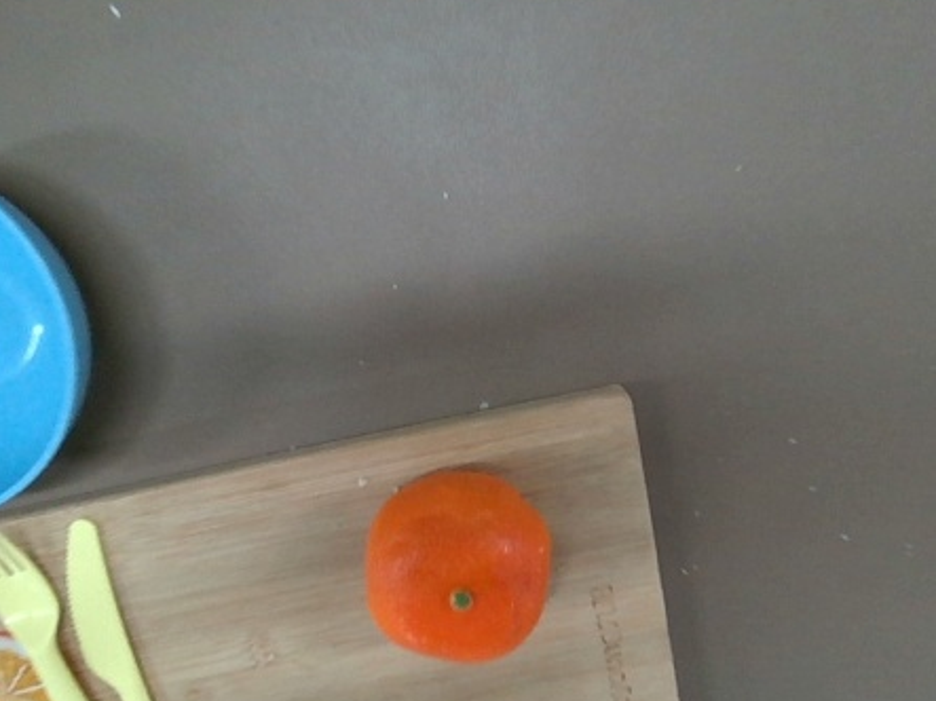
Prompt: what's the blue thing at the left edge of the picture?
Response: it looks like part of a blue bowl or dish.

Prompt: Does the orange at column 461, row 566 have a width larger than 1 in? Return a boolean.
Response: True

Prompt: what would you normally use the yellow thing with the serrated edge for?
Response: it's a knife, so it's for cutting food.

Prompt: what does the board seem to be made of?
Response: light wood, maybe bamboo

